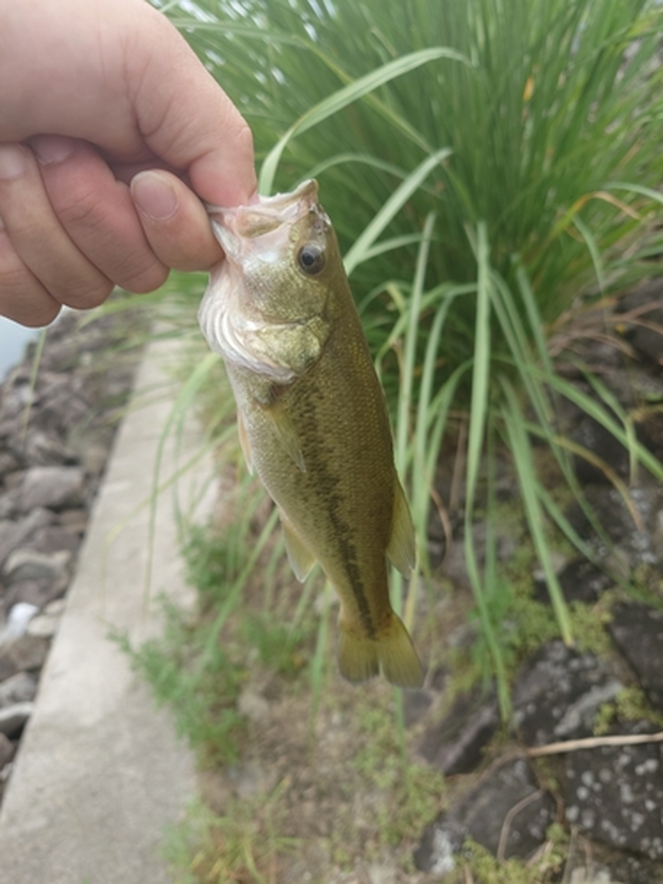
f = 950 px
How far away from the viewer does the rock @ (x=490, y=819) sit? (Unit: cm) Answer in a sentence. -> The depth is 95.2 cm.
